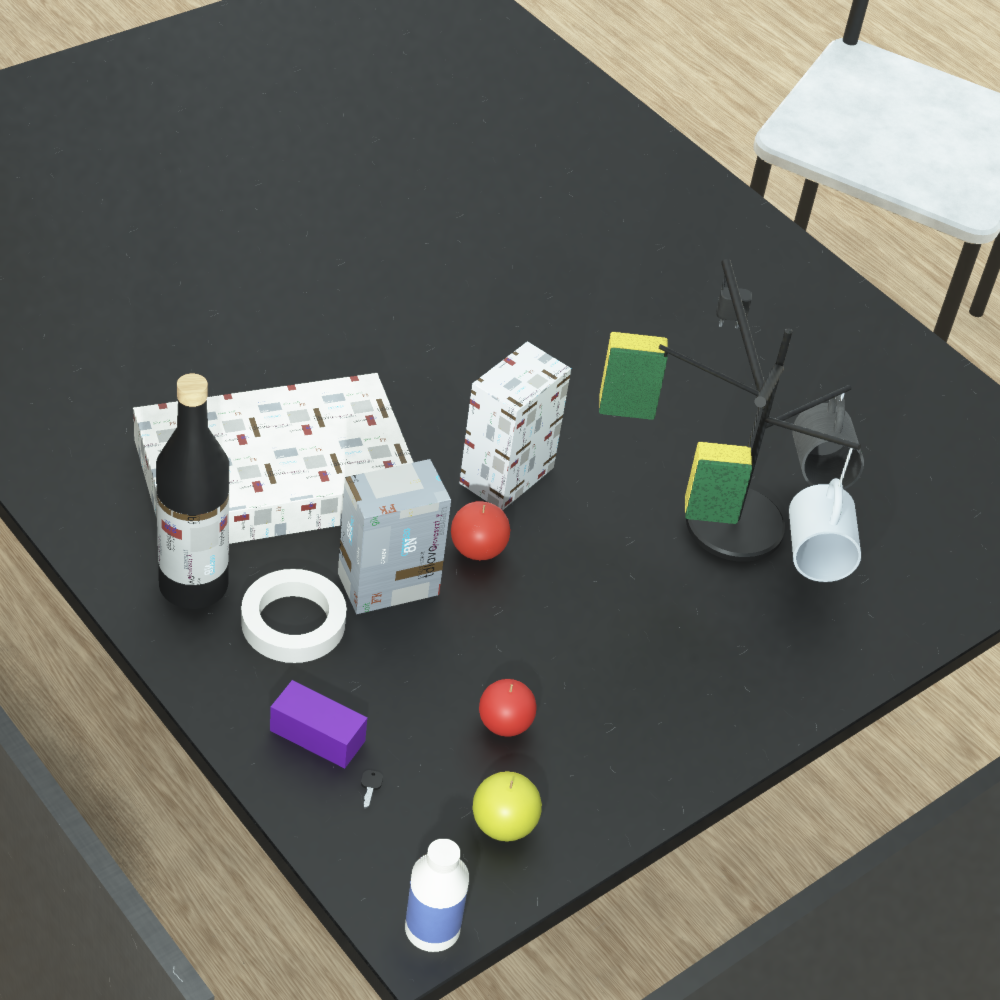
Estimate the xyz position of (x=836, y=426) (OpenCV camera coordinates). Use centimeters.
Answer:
(38.7, -8.4, 230.6)

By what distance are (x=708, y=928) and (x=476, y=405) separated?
3.218ft

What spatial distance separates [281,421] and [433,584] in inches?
10.98

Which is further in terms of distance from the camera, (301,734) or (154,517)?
(154,517)

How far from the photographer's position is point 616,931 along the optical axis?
2.833m

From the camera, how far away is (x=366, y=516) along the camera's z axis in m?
2.099

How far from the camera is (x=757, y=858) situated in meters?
2.944

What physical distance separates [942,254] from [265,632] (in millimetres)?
2253

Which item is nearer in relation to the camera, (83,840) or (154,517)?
(83,840)

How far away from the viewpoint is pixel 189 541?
6.927 feet

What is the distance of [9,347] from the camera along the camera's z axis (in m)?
2.444

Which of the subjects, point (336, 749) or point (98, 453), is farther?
point (98, 453)

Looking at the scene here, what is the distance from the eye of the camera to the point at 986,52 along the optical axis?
178.02 inches

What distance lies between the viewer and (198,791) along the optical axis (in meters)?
2.922

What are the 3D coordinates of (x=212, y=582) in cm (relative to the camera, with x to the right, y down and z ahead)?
(-31.1, 8.9, 217.1)

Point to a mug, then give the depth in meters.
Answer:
(824, 532), 2.217 meters

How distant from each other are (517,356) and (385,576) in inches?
12.00

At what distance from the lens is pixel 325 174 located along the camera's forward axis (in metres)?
2.746
